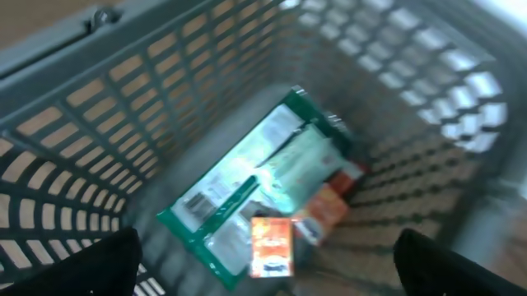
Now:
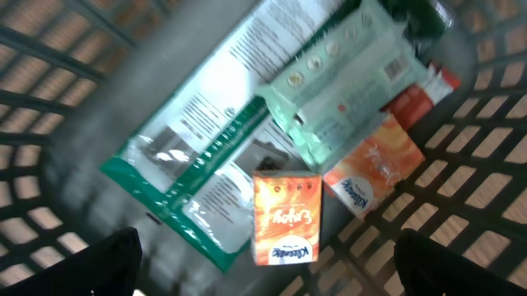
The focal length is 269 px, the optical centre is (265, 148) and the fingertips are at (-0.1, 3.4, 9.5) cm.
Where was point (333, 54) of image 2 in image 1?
[293, 152]
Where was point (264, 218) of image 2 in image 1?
[257, 242]
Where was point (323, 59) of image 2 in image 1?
[288, 154]
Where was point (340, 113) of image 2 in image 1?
[299, 183]
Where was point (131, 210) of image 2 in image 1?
[170, 246]
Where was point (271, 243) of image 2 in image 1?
[262, 260]
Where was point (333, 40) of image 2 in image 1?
[293, 145]
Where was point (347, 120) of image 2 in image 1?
[304, 187]
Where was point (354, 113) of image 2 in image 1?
[307, 183]
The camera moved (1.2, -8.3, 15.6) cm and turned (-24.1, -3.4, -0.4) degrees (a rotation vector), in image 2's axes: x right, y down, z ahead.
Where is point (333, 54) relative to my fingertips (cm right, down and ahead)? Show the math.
In image 1: (293, 152)
Lens distortion: small, but the shift is too small to rely on once the turn is undone
Depth ≈ 20.8 cm
Right of the camera = (x - centre x) * depth / focal length = (333 - 265) * 20.8 / 269 = 5.3 cm
Down from the camera = (y - centre y) * depth / focal length = (54 - 148) * 20.8 / 269 = -7.3 cm
From the fingertips = (right, down, depth) - fingertips = (5.3, -7.3, 20.8) - (-0.1, 3.4, 9.5) = (5.4, -10.7, 11.3) cm
Between the fingers? no
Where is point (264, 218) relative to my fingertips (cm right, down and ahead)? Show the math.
In image 1: (257, 242)
Lens distortion: small
Without the rotation = (257, 242) rotated by (24.1, 3.4, 0.4) degrees = (273, 125)
Disparity in y = 125 - 218 = -93 px
Pixels from centre = 125 - 148 = -23 px
Depth = (focal length * move down - pixels from centre * move ahead) / disparity = (269 * (-8.3) - (-23) * 15.6) / (-93) = (-2232.7 - (-358.8)) / (-93) = -1873.9 / (-93) = 20.1 cm
Right of the camera = (x - centre x) * depth / focal length = (264 - 265) * 20.1 / 269 = -0.1 cm
Down from the camera = (y - centre y) * depth / focal length = (218 - 148) * 20.1 / 269 = 5.2 cm
From the fingertips = (right, down, depth) - fingertips = (-0.1, 5.2, 20.1) - (-0.1, 3.4, 9.5) = (0.0, 1.8, 10.6) cm
Between the fingers? no
